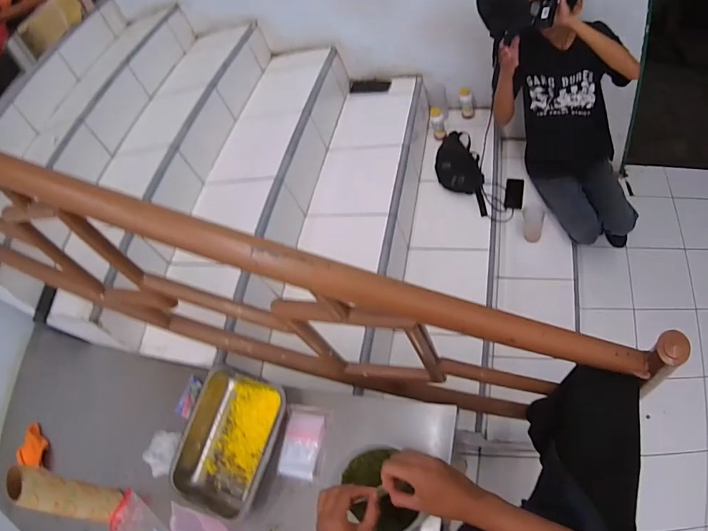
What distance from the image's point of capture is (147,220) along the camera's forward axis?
51.1 cm

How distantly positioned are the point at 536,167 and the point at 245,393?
1380 mm

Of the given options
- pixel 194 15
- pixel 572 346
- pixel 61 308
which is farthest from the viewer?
pixel 194 15

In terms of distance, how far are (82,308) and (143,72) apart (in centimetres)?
97.3

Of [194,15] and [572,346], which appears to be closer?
[572,346]

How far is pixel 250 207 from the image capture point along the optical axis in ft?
4.12

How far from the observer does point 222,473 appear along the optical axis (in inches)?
33.75

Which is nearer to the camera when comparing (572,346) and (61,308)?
(572,346)

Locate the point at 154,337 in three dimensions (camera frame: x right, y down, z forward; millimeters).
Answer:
(-573, 206, 1155)

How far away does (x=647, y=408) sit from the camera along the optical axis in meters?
1.26

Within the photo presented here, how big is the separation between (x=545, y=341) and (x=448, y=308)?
15.4cm

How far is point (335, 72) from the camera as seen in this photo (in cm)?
162.5

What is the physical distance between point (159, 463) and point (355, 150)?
1260 mm

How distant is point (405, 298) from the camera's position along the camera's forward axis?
55.2 centimetres

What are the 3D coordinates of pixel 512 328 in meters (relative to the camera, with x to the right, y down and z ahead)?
(0.213, 0.086, 0.563)

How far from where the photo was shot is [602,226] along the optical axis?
141.7 centimetres

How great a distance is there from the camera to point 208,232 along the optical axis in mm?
513

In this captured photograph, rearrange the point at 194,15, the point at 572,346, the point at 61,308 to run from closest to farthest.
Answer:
the point at 572,346 < the point at 61,308 < the point at 194,15

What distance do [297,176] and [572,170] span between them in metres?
1.03

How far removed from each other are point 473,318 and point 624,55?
970 millimetres

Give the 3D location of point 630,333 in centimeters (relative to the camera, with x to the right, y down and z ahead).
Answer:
(103.6, 26.4, 140.9)

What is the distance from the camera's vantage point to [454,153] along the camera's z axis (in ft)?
5.16
